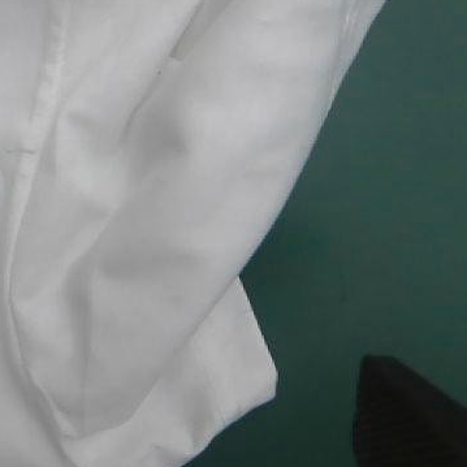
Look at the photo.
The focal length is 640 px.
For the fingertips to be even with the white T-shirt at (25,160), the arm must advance 10 centimetres.
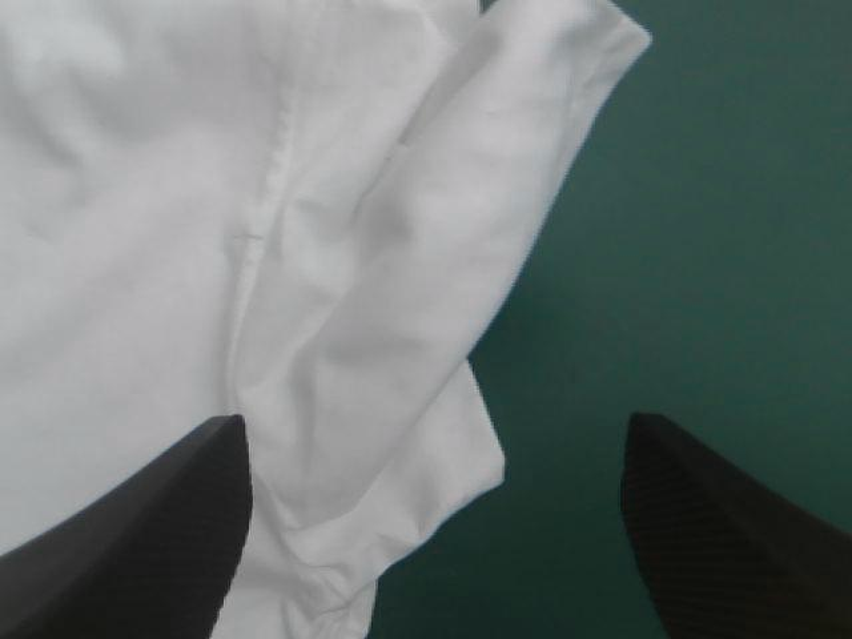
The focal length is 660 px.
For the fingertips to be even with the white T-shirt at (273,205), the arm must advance 11 centimetres.
